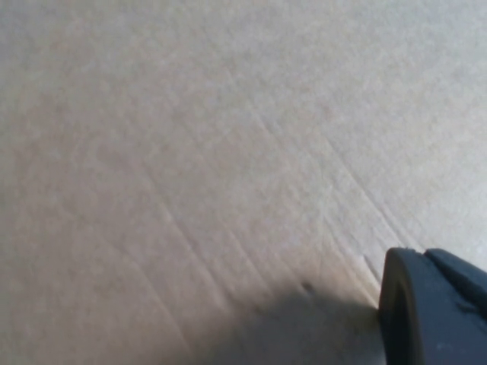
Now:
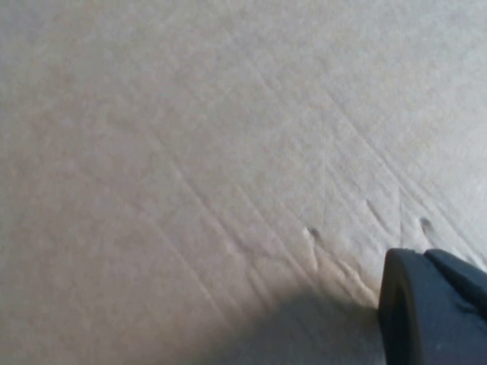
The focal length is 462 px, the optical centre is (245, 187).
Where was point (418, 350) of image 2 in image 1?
on the gripper
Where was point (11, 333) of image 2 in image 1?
out of view
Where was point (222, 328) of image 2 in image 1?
out of view
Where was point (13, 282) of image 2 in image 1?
out of view
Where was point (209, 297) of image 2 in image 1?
out of view
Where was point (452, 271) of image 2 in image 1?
on the gripper
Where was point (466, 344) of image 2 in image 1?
on the gripper
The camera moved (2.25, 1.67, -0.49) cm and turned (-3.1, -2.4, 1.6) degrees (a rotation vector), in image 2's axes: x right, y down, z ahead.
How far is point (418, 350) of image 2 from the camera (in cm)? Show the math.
Match in image 1: it moves with the camera, so can't triangulate
Depth ≈ 7.6 cm
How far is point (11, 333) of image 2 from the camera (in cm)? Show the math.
Match in image 1: out of view, so can't triangulate
Depth ≈ 11.3 cm
